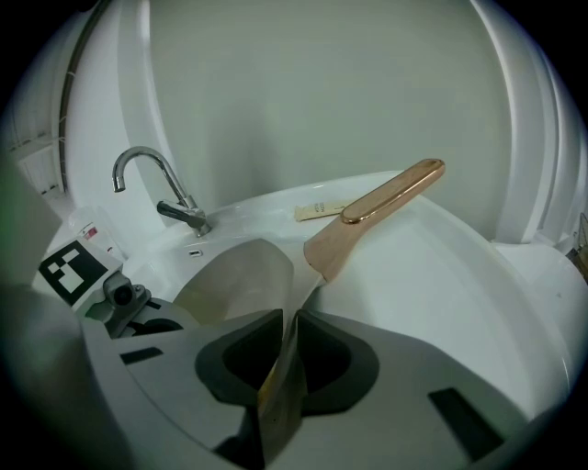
What is the distance between the camera and the spot at pixel (169, 226)?
The camera is 16.4 in from the spot at pixel (169, 226).

When you look at this photo, can you tell me which of the two, the spot at pixel (243, 150) or the spot at pixel (394, 207), is positioned farther away from the camera that took it?
The spot at pixel (243, 150) is further away.

Range to the spot at pixel (325, 218)?
About 10.1 in.

